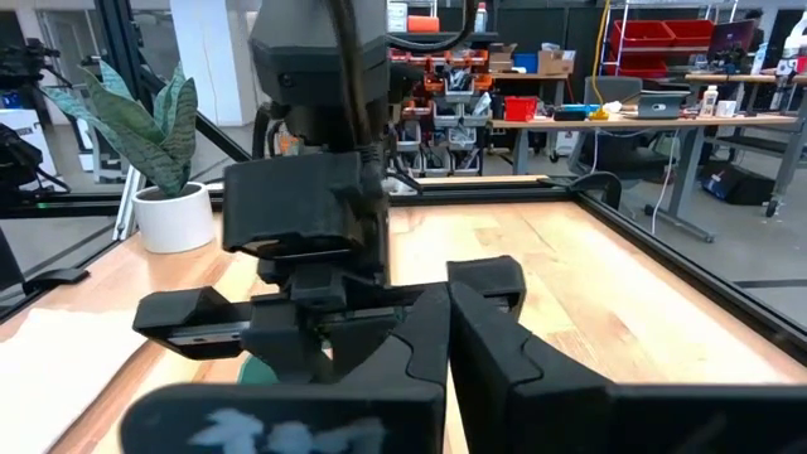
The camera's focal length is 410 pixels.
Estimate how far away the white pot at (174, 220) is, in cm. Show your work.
Physical span ≈ 7.0 cm
Edges: (171, 198), (179, 251)
Span in the image = √((179 - 171)² + (251 - 198)²) = 54 px
Depth = focal length × physical span / span in the image = 410 × 7.0 / 54 = 53.1 cm
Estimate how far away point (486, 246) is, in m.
0.539
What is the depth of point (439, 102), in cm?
218.9
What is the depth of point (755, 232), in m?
2.453
